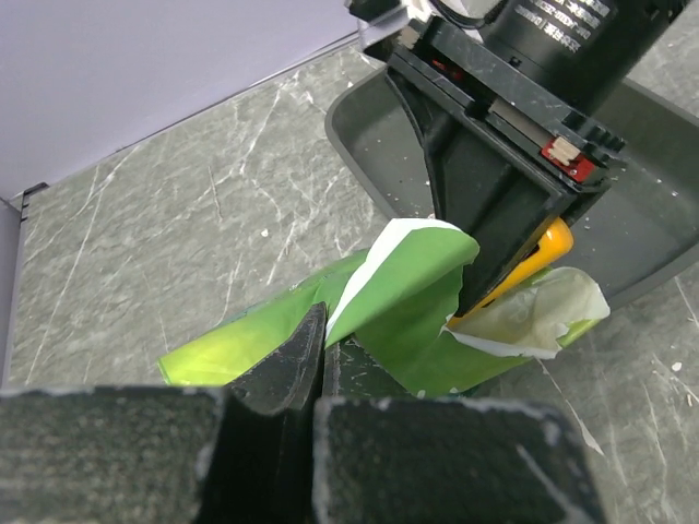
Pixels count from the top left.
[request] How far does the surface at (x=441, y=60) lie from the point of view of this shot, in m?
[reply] 0.183 meters
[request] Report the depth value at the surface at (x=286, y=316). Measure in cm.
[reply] 16.8 centimeters
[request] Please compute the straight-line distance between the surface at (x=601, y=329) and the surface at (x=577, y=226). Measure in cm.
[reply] 10.2 centimeters
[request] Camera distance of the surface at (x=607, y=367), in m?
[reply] 0.330 meters
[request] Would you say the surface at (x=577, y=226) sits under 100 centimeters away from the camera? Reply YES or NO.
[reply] YES
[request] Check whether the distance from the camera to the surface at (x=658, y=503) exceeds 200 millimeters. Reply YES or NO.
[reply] YES
